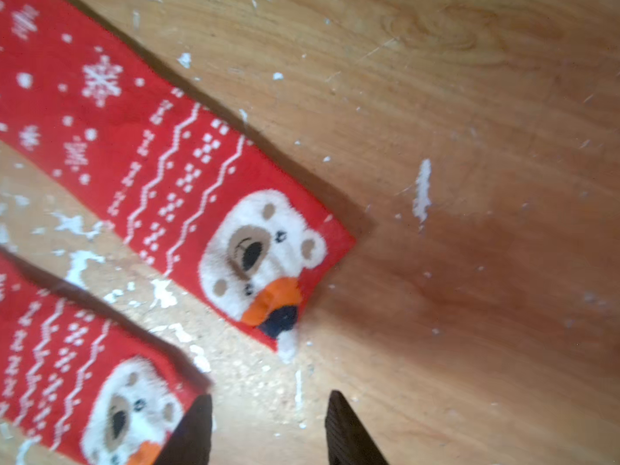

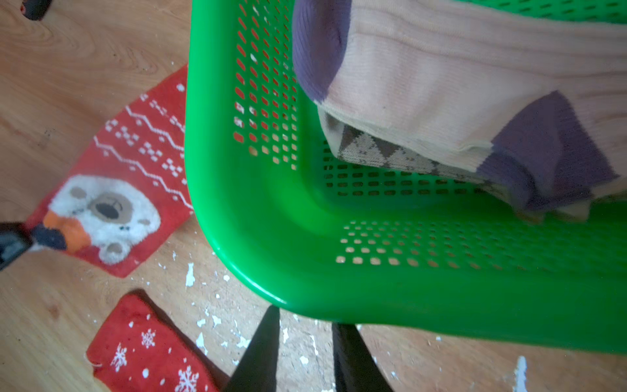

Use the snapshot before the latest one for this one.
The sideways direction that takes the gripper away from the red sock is right.
